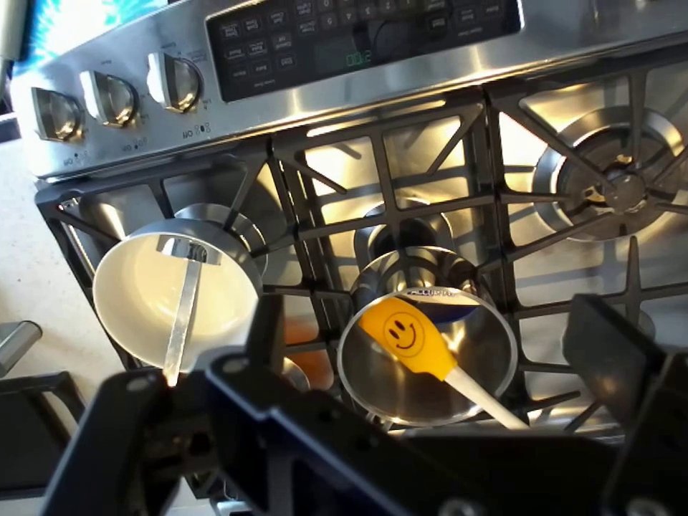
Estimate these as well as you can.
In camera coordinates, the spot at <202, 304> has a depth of 617 millimetres.
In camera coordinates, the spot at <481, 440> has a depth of 98 millimetres.
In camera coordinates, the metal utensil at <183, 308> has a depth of 590 millimetres.
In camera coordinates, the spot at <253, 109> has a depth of 532 millimetres.
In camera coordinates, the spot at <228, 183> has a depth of 582 millimetres.
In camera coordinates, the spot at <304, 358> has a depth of 706 millimetres.
